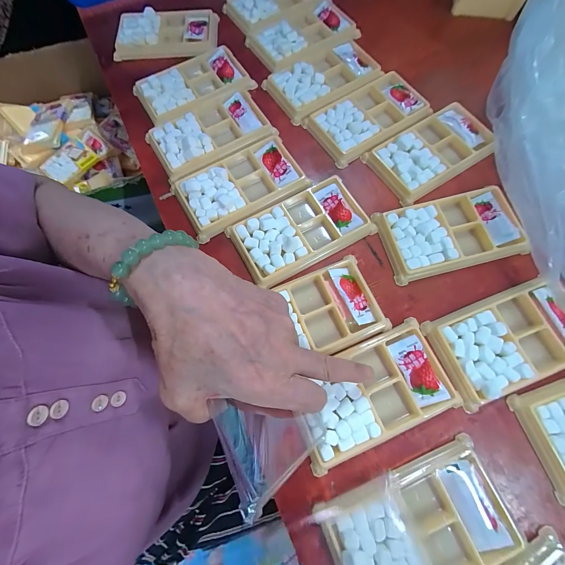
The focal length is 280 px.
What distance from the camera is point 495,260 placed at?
0.912 feet

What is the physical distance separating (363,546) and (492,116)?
438mm

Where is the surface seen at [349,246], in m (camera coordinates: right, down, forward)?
(0.069, -0.036, 0.284)

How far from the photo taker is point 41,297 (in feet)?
0.69

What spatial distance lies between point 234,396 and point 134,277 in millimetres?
93

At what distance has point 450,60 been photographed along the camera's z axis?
0.36 meters

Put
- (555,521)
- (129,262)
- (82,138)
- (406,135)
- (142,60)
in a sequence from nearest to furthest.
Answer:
(129,262)
(555,521)
(406,135)
(142,60)
(82,138)

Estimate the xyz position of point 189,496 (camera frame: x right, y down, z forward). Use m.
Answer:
(-0.101, 0.231, 0.300)

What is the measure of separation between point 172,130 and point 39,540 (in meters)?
0.36

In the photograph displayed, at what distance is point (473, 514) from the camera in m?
0.20

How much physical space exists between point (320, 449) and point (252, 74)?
0.43m

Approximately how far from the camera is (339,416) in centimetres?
22.8

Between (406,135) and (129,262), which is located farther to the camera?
(406,135)

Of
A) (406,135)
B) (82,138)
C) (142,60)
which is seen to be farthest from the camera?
(82,138)

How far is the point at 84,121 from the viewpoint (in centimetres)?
56.8

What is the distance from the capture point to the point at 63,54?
1.891ft

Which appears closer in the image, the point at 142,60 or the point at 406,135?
the point at 406,135

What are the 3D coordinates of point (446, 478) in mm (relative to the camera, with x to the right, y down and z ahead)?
(128, 153, 217)

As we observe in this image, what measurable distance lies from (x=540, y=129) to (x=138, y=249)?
1.173 feet

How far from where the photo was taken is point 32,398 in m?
0.18

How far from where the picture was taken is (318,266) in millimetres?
278

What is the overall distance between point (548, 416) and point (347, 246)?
0.22 m
